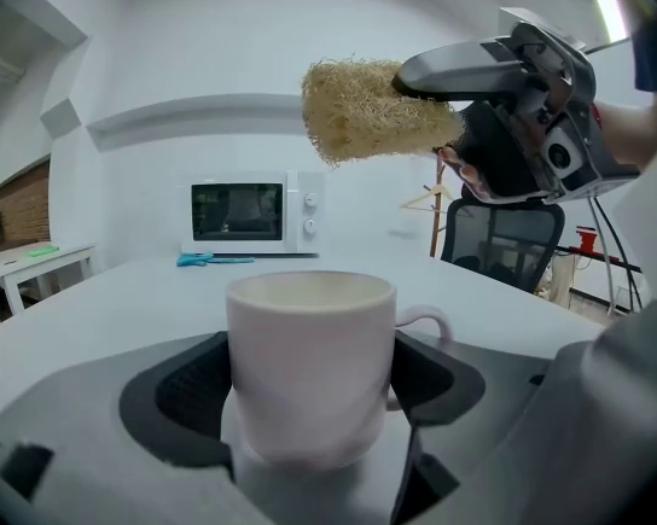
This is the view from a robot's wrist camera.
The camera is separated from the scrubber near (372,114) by 72 millimetres.
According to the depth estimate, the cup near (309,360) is 69 millimetres from the camera.
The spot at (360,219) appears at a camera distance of 1051 millimetres.
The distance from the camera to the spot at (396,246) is 1163 millimetres.
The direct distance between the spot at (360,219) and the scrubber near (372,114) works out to 1010 millimetres.
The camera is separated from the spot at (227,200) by 442 millimetres.
